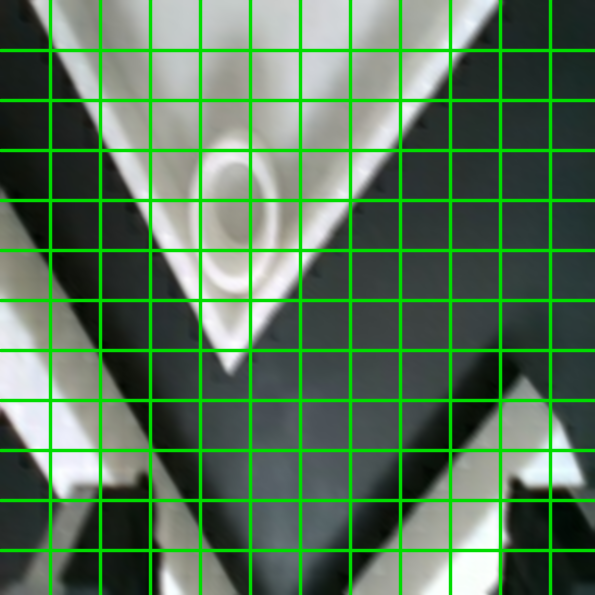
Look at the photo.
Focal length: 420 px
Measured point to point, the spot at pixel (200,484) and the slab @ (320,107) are 0.115 m apart.
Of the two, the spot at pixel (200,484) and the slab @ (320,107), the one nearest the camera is the slab @ (320,107).
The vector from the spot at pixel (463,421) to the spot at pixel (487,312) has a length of 0.032 m.
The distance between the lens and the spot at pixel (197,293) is 0.157 m.
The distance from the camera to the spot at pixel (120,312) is 0.188 m.
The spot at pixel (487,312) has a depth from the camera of 0.196 m.
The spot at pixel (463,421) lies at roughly 0.205 m from the camera.
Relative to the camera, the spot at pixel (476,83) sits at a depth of 0.178 m.
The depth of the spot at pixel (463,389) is 0.202 m.
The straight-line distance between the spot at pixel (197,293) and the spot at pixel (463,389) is 0.128 m.
